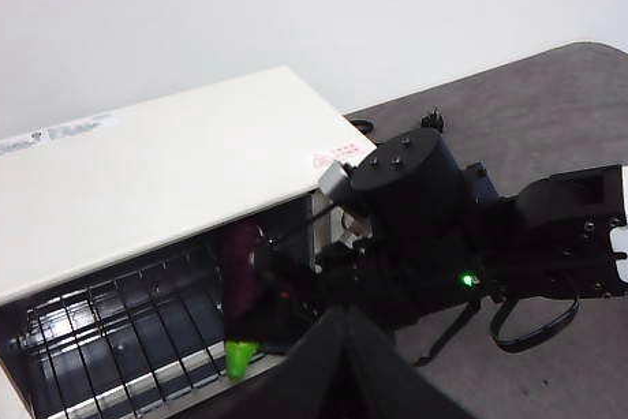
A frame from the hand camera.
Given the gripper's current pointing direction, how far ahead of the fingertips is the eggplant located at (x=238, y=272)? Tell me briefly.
Around 391 mm to go.
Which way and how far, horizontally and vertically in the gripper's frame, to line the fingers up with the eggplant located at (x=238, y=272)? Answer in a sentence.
Move 95 mm to the left and 179 mm down.
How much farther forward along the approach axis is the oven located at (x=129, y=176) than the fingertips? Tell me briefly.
385 mm more.
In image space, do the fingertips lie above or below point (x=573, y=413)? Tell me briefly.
The fingertips appear above point (x=573, y=413) in the image.
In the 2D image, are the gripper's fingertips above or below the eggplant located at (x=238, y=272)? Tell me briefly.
In the 2D image, the gripper's fingertips are below the eggplant located at (x=238, y=272).
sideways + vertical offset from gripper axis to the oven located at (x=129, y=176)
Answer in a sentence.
The in-plane displacement from the gripper axis to the oven located at (x=129, y=176) amounts to 179 mm to the left and 88 mm down.
